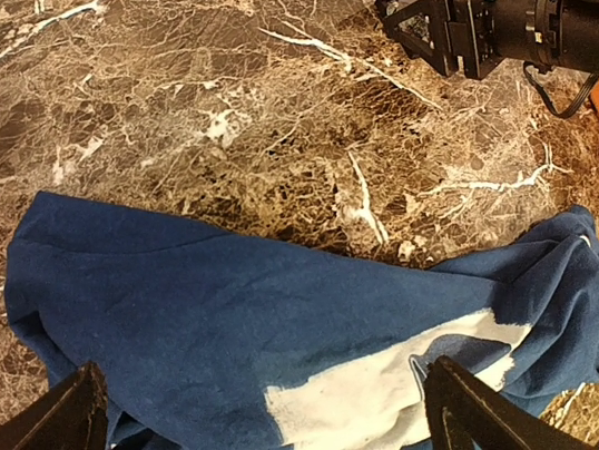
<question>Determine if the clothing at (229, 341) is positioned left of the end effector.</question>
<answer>Yes</answer>
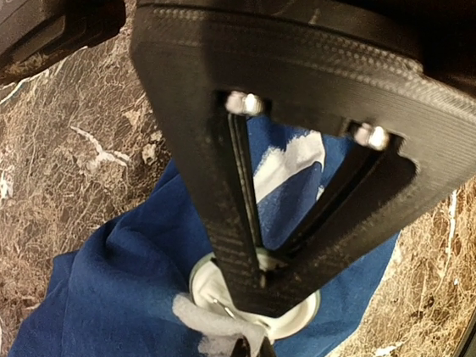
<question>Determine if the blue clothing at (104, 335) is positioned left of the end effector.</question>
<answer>Yes</answer>
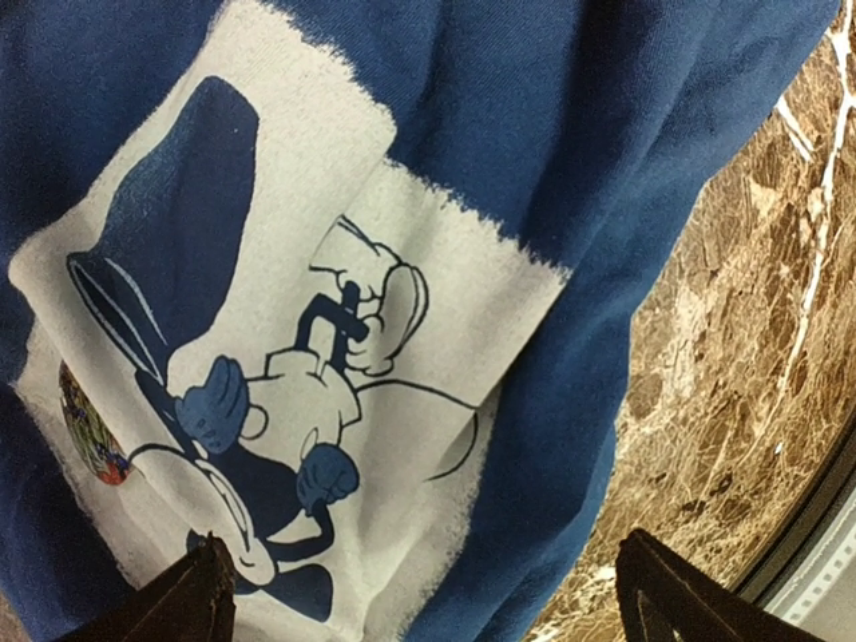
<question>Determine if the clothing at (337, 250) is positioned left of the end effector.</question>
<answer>Yes</answer>
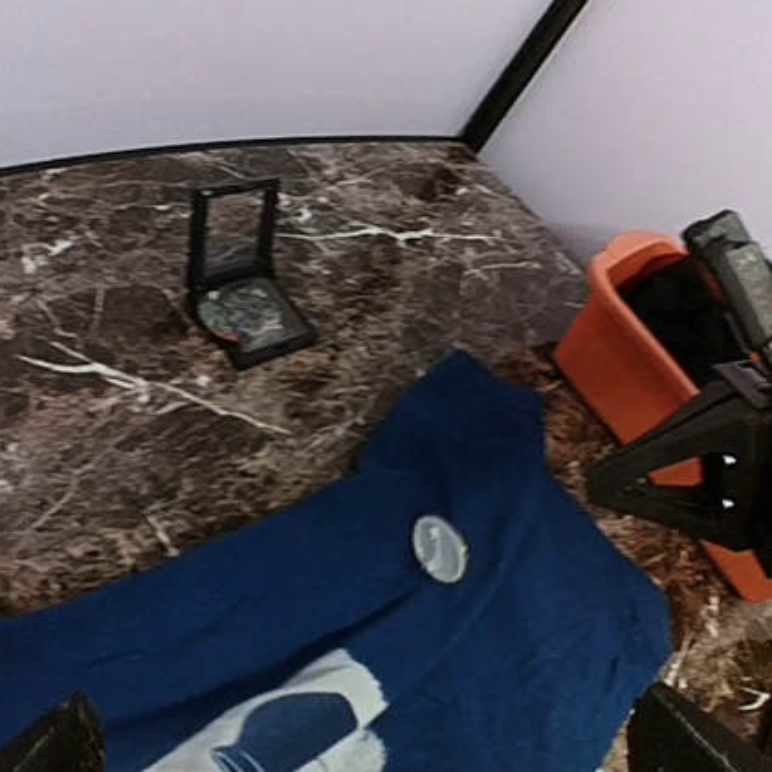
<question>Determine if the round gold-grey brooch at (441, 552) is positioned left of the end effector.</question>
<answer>No</answer>
